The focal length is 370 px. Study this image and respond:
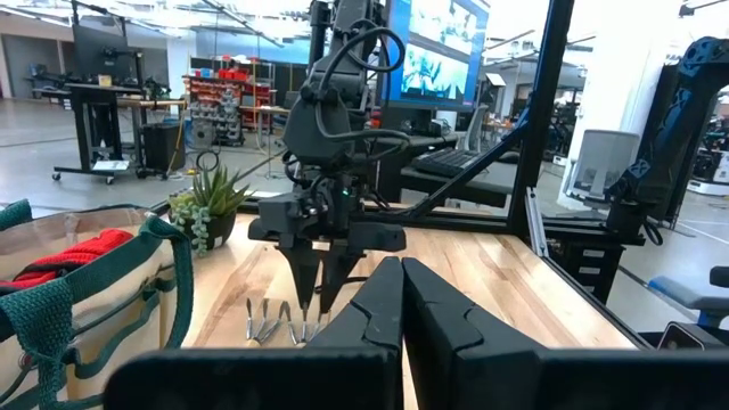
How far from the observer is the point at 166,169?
3.547 m

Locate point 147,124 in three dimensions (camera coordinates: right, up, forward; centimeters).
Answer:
(-209.8, 79.7, 348.5)

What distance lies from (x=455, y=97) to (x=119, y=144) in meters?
3.531

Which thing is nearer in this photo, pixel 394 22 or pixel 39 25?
pixel 394 22

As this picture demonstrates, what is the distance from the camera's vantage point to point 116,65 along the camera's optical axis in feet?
11.291

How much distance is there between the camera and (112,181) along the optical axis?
313.1 cm

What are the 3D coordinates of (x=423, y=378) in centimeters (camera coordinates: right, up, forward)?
(1.2, -3.7, 7.9)

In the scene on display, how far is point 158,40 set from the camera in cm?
414.1

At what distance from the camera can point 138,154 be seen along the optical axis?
3515mm

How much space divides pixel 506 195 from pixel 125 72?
155.06 inches

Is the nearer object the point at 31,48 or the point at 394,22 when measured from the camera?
the point at 394,22

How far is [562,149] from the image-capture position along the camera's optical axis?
3.885 metres

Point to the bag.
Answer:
[79,297]

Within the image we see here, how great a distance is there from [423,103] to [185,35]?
4.168 m

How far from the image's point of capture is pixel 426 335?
0.076 metres

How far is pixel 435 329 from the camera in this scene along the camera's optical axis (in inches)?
2.74

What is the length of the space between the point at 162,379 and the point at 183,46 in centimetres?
505.0

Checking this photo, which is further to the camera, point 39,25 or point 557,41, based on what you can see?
point 39,25
